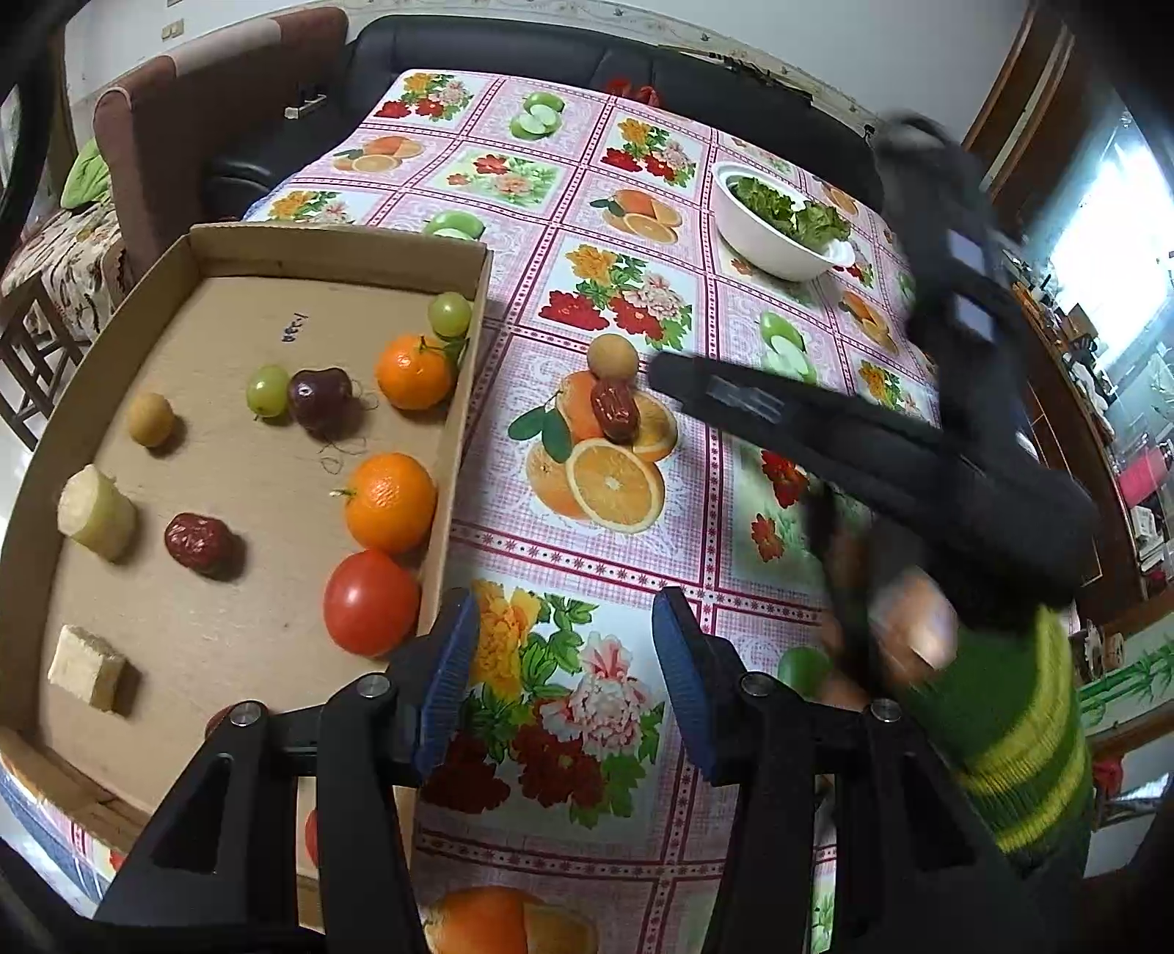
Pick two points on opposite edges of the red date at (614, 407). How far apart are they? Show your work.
Physical size: about 3.4 cm
Opposite edges: (604, 379), (627, 443)
Size in pixels = sqrt((627 - 604)^2 + (443 - 379)^2) = 68 px
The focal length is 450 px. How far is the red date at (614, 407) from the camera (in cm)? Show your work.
Depth = focal length * physical size / size in pixels = 450 * 3.4 / 68 = 22.5 cm
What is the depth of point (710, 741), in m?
0.067
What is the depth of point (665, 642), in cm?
10.5
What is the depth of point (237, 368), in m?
0.181
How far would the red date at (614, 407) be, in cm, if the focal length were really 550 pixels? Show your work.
Depth = focal length * physical size / size in pixels = 550 * 3.4 / 68 = 27.5 cm
